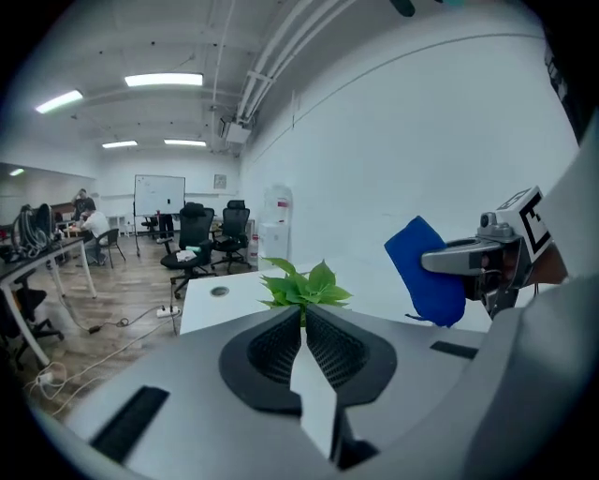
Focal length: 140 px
How far away does the plant sit from the point where this was shot (centimetres)? No need to be exact. Don't use digits.
twenty-six centimetres
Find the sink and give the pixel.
not in the image
Am I right that the spot at pixel (315, 198) is closer to the camera than the spot at pixel (402, 137), or not?
no
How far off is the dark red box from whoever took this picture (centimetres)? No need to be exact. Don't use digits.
dark red box not visible
Depth of the spot at pixel (387, 270) from the viewer (centimetres)? No need to be exact. Don't use digits.
seventy-five centimetres
